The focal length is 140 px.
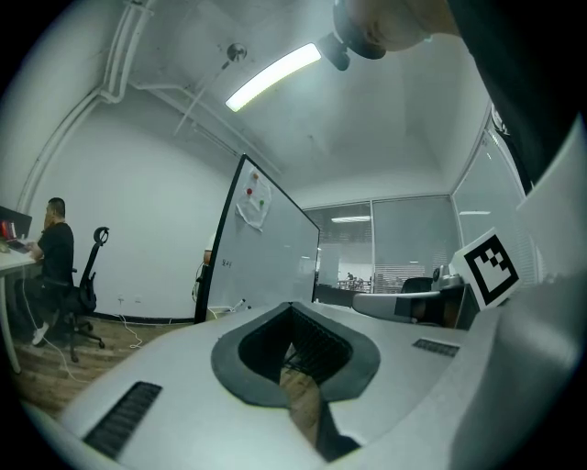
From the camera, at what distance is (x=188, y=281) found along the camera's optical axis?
1.836 meters

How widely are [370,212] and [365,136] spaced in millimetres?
1421

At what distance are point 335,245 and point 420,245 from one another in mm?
1223

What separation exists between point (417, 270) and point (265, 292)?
1903mm

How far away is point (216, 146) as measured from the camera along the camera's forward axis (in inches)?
86.62

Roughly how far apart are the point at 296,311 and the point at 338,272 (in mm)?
2027

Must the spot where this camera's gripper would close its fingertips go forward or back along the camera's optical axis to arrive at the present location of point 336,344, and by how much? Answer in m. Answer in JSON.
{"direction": "back", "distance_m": 0.052}

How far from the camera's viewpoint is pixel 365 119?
1697 mm

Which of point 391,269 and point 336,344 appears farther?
point 391,269

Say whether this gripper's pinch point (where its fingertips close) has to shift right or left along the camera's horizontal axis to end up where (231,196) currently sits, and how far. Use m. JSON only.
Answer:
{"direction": "left", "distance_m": 0.274}

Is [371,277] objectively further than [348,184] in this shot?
No

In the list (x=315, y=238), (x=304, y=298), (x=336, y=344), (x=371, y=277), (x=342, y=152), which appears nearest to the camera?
(x=336, y=344)

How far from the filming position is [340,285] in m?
1.882

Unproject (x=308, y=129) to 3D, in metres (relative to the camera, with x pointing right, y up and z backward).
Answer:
(0.292, 1.891, -2.096)

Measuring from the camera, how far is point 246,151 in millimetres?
2556

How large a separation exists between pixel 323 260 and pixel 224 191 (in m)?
2.172

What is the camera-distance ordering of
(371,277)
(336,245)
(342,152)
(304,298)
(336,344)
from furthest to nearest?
(342,152) > (336,245) > (371,277) > (304,298) > (336,344)

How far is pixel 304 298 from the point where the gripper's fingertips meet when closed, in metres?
1.226

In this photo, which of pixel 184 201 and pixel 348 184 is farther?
pixel 348 184

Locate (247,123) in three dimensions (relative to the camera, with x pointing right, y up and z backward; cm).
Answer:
(-81.6, 205.0, -203.9)

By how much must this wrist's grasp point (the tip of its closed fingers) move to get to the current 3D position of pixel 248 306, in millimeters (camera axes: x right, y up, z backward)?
(-231, -301, -530)

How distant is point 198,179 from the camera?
1967 millimetres

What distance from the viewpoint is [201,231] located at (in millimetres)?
2044

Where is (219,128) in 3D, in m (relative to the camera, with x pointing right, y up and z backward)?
(-1.327, 1.967, -1.988)

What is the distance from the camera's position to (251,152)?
2.630 meters

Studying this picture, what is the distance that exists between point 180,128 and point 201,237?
191.3 cm

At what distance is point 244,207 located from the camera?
63.1 cm
